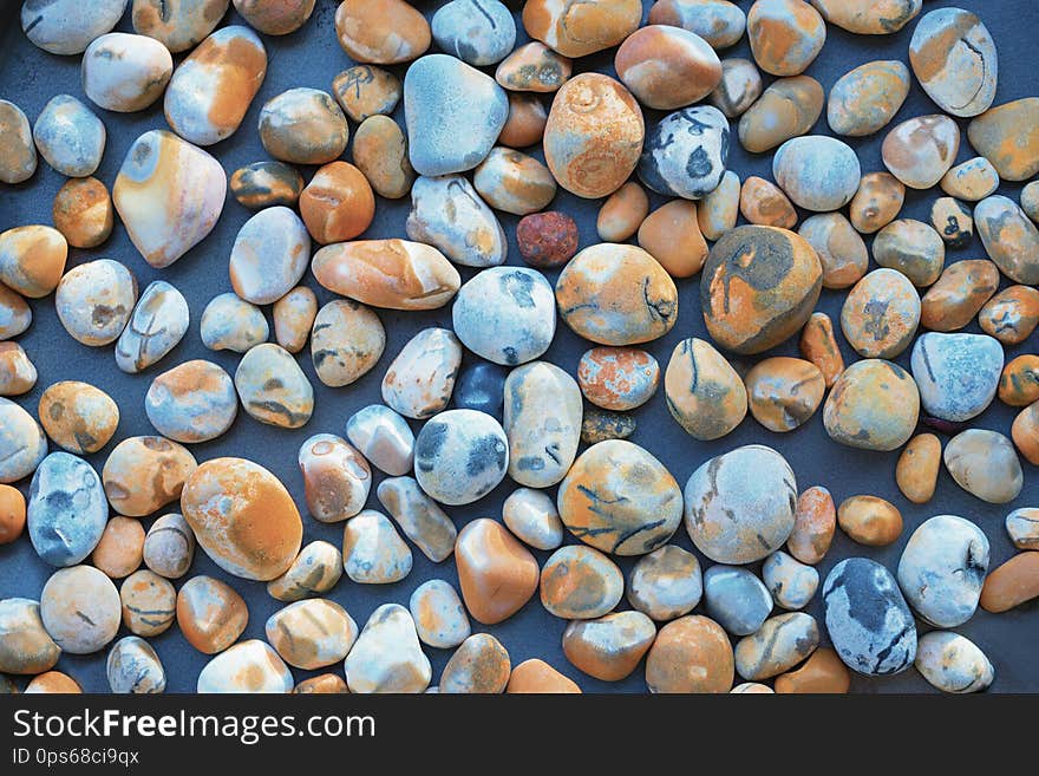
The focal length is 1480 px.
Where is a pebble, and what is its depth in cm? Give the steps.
Location: (387, 273)
Edge pixels: (311, 263), (461, 282)
Span in the image = √((461 − 311)² + (282 − 263)²) = 151 px
Actual span ≈ 5.3 cm
Depth = focal length × actual span / span in the image = 1480 × 5.3 / 151 = 51.9 cm
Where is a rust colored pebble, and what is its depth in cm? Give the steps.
Location: (691, 657)
Edge pixels: (646, 665), (731, 650)
Span in the image = √((731 − 646)² + (665 − 650)²) = 86 px
Actual span ≈ 3.0 cm
Depth = focal length × actual span / span in the image = 1480 × 3.0 / 86 = 51.6 cm
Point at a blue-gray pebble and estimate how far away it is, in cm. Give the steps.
Location: (868, 618)
Edge pixels: (843, 560), (892, 673)
Span in the image = √((892 − 843)² + (673 − 560)²) = 123 px
Actual span ≈ 4.2 cm
Depth = focal length × actual span / span in the image = 1480 × 4.2 / 123 = 50.5 cm
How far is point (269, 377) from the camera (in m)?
0.522
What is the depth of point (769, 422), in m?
0.522
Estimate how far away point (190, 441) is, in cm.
52.7
